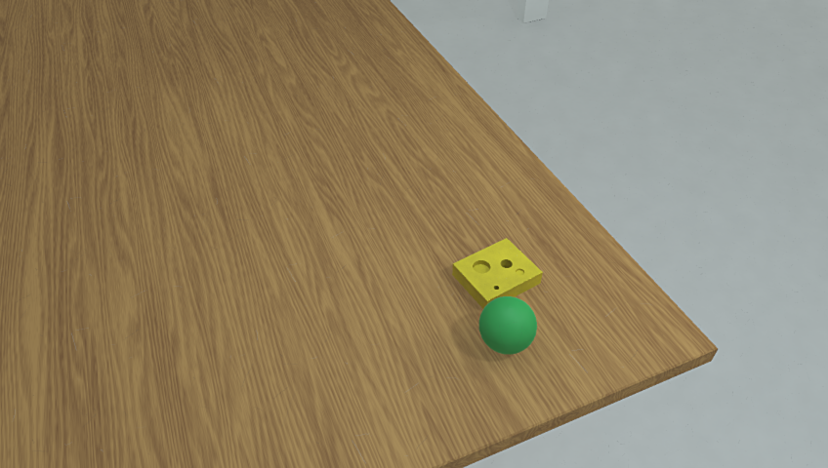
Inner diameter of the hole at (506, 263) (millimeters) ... 16
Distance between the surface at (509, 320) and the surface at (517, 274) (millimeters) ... 121
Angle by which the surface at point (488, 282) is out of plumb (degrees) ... 89
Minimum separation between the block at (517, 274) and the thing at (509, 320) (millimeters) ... 18
